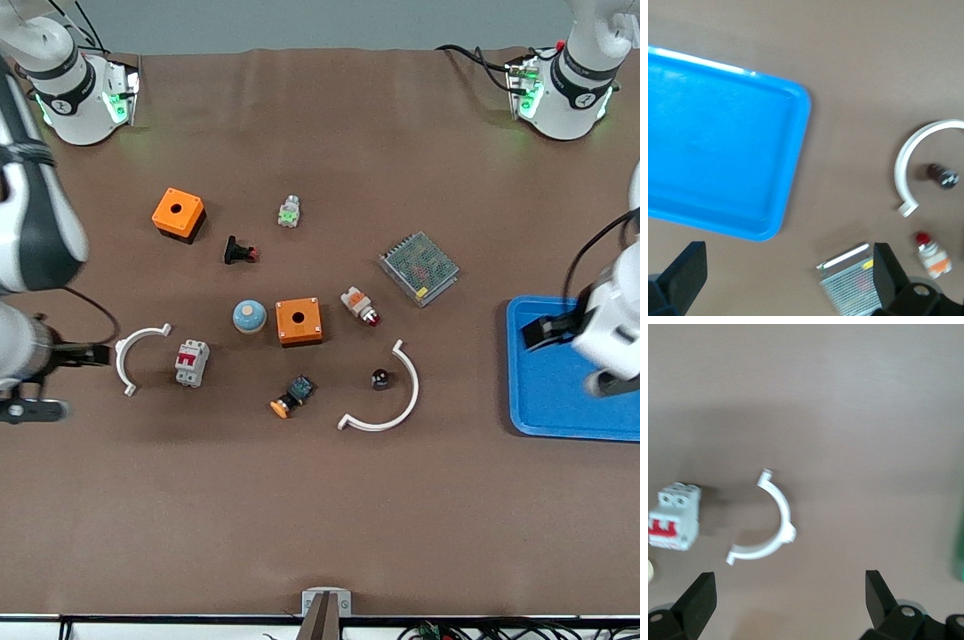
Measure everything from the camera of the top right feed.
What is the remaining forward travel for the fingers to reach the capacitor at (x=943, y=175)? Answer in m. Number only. 0.267
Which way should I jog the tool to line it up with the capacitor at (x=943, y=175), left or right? right
